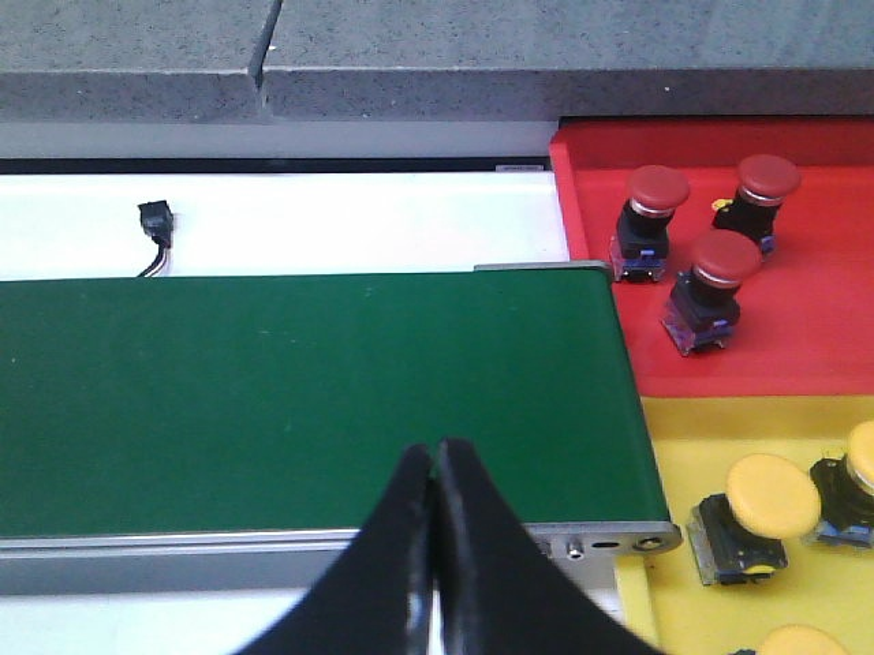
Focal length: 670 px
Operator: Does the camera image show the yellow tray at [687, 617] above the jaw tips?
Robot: No.
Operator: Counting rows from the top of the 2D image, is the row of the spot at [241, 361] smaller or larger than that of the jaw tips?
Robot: Smaller.
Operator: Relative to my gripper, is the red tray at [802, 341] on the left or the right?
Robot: Right.
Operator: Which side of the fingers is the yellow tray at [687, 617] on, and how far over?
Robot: Right 11.8 cm.
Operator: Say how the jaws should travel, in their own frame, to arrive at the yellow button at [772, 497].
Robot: Right 13.9 cm / down 10.2 cm / forward 14.3 cm.
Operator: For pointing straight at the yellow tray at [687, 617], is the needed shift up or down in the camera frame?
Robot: Down.
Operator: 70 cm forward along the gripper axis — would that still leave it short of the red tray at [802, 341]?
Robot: No.
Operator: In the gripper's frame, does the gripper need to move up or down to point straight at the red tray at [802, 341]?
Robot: Down.
